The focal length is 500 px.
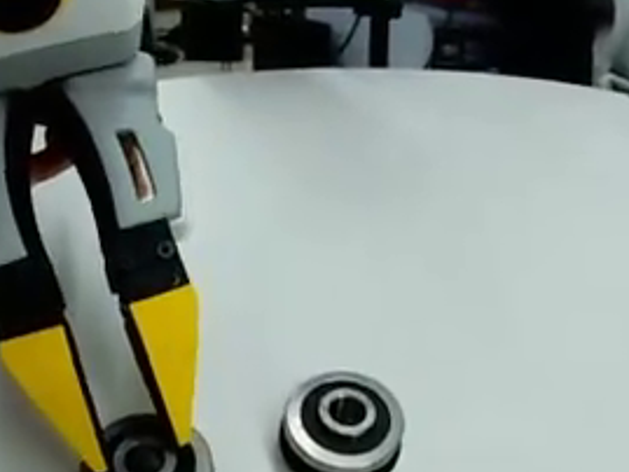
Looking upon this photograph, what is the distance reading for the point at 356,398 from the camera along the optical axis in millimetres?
165

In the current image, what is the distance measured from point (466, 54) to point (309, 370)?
180.5cm

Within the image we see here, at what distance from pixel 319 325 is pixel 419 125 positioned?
308 mm

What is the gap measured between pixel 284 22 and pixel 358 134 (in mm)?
1948

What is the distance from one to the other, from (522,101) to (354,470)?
622mm

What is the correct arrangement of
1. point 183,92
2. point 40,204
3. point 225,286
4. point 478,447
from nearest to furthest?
point 478,447
point 225,286
point 40,204
point 183,92

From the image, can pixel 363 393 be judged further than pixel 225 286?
No

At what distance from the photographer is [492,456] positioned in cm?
17.2

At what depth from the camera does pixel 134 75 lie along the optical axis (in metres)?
0.157

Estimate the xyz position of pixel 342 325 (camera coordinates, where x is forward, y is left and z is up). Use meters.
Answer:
(0.224, -0.013, -0.041)

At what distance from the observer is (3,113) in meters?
0.135

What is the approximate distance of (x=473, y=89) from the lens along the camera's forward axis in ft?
2.079

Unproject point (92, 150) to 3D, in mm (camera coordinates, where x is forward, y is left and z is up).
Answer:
(149, 71, 29)

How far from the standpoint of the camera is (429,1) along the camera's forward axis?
1.744 m

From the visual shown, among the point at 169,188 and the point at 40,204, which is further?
the point at 40,204

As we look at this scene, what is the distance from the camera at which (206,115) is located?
43.9 centimetres

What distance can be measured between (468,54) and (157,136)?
1832mm

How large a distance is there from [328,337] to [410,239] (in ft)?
0.336

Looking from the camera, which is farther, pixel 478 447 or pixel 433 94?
pixel 433 94

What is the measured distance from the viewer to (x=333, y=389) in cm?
17.1

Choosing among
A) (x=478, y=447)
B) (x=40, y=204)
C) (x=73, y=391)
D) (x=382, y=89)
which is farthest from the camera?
(x=382, y=89)

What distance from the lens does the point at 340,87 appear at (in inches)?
21.95

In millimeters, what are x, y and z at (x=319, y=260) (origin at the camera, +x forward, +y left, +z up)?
(266, -3, -13)
